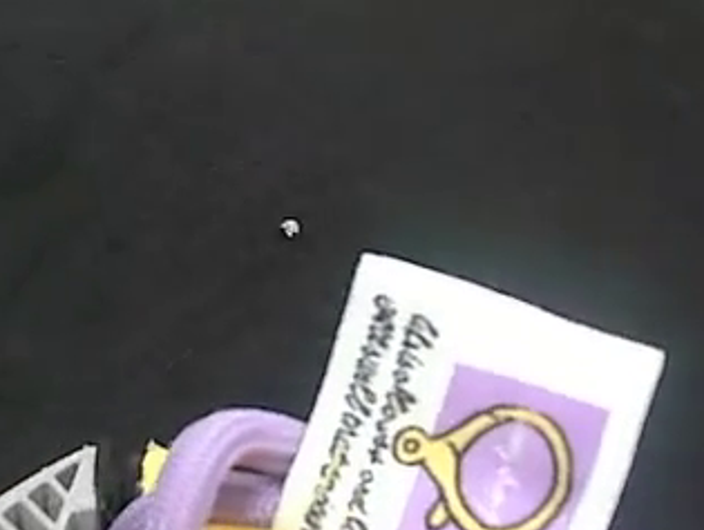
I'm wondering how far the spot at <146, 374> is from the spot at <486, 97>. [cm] approx. 15.4 centimeters
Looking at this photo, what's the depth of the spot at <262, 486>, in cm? approx. 11.8 centimeters
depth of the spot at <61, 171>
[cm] approx. 26.2 centimeters
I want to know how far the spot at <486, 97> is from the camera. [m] approx. 0.335 meters
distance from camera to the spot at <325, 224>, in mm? approx. 284 millimeters
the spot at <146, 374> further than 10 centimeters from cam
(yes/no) yes
